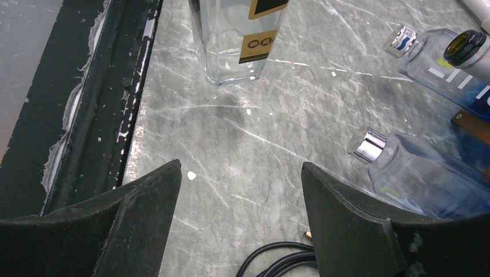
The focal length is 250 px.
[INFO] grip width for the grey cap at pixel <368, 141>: 31 mm
